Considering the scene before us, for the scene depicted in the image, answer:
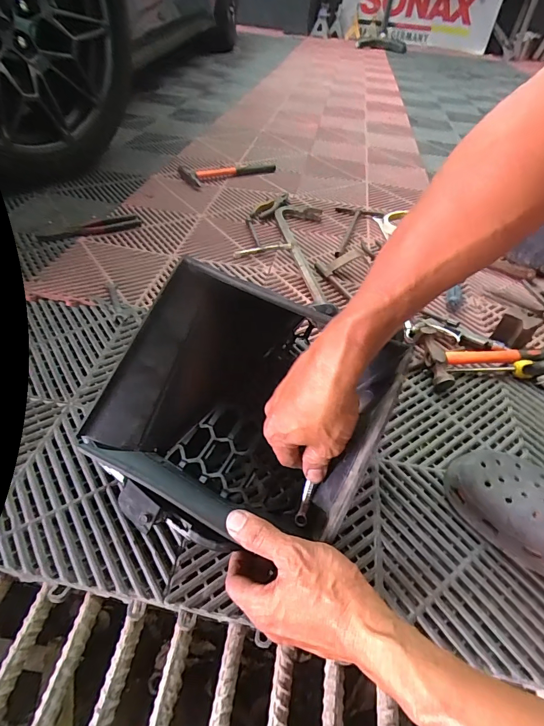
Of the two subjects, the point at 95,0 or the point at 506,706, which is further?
the point at 95,0

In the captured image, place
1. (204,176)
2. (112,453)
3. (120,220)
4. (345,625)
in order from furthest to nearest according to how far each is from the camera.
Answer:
(204,176)
(120,220)
(112,453)
(345,625)

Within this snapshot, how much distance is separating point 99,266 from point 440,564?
0.744m

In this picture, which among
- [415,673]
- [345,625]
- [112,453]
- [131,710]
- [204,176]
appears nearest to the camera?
[415,673]

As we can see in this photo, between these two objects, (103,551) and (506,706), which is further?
(103,551)

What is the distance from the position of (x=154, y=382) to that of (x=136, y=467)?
84mm

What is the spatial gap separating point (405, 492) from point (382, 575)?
0.103 meters

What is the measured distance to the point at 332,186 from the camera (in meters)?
1.221

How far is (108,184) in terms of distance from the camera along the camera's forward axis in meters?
1.209

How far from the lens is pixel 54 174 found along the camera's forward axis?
3.729ft

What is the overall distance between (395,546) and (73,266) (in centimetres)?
73.9

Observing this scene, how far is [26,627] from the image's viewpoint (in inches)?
14.40

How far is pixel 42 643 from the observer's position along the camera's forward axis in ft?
1.482

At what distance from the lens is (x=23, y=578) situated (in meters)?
0.382

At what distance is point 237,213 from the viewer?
1033mm

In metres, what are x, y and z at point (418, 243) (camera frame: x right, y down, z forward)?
(0.100, -0.082, 0.273)

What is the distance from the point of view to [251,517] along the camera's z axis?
1.100 feet

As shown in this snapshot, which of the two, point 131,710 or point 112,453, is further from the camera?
point 131,710

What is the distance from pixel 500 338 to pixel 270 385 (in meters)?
0.396

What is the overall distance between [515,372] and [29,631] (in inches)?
27.05

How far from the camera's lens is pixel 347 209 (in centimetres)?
106.6

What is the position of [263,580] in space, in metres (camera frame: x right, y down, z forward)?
(-0.007, 0.188, 0.347)

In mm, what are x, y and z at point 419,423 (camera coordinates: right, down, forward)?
(202, 83, 547)
